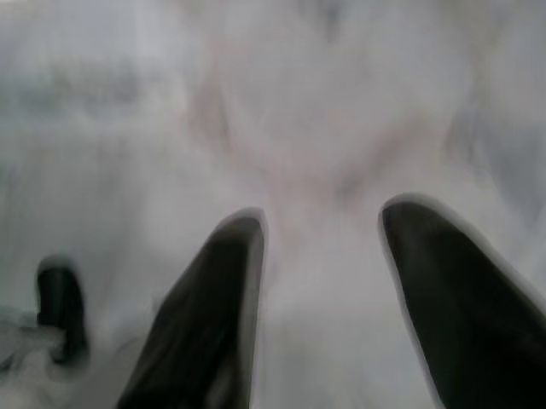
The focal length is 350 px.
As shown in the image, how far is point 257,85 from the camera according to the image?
2.157 feet

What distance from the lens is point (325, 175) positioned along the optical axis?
66.4 centimetres

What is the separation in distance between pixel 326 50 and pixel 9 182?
640mm

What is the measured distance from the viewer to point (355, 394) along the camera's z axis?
26.70 inches

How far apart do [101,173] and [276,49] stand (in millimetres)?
404

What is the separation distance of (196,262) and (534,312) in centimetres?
6.1

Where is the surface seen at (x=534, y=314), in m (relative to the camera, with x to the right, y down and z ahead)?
(0.045, 0.020, 0.060)

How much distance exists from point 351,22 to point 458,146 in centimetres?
32.8

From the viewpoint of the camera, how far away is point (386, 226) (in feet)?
0.333

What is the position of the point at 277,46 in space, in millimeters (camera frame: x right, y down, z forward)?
(8, -296, 661)

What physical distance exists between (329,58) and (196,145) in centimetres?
30.6

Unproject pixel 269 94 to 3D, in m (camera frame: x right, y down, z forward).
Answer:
(-0.009, -0.203, 0.658)

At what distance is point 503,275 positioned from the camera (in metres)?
0.067

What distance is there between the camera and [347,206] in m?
0.667

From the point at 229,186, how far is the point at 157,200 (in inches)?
5.33

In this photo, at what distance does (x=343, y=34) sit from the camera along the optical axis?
673mm

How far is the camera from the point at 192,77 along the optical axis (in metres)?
0.650

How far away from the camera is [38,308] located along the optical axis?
62.4cm
